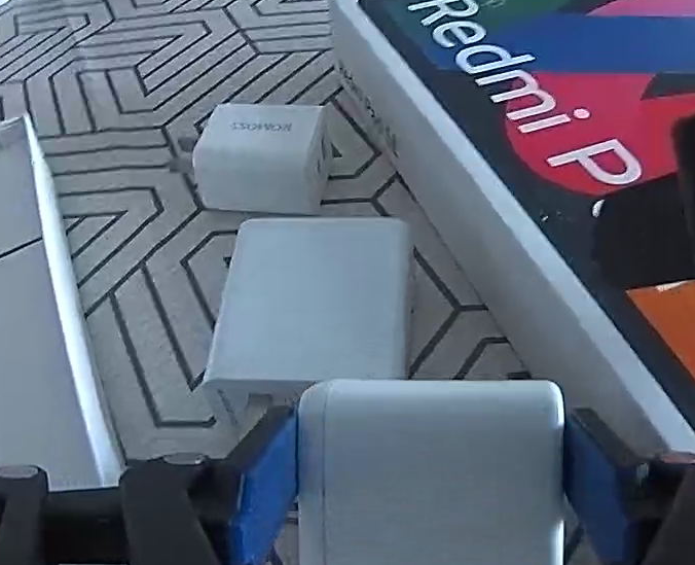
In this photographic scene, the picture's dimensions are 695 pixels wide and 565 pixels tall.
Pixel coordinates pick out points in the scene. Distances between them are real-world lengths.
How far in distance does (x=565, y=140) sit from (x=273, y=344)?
10.5 cm

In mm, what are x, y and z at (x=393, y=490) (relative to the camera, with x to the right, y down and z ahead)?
(8, 37, 133)

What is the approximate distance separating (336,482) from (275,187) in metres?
0.143

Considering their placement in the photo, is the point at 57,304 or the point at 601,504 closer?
the point at 601,504

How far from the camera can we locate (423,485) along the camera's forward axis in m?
0.132

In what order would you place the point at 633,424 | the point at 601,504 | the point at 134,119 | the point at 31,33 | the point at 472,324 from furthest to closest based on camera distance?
the point at 31,33 → the point at 134,119 → the point at 472,324 → the point at 633,424 → the point at 601,504

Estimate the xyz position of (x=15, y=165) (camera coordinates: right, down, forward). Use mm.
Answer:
(-119, -40, 254)

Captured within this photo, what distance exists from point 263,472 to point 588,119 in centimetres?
16.2

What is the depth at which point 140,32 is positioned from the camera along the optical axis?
0.373 m

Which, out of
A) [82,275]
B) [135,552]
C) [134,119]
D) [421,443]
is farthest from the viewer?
[134,119]

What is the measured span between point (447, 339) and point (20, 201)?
0.146 metres

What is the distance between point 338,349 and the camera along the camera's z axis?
7.78 inches

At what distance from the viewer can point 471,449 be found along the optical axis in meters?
0.132

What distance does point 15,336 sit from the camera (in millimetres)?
201

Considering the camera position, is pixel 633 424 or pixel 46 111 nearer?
pixel 633 424

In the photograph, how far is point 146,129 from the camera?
0.313m

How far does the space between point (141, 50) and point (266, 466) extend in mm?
292

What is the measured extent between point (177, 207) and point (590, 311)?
162 millimetres

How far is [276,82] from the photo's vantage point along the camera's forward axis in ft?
1.067

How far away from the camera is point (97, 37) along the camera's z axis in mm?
374

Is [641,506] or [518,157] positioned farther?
[518,157]

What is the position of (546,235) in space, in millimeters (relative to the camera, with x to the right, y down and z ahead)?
(52, -12, 195)

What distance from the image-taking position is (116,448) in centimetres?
20.8
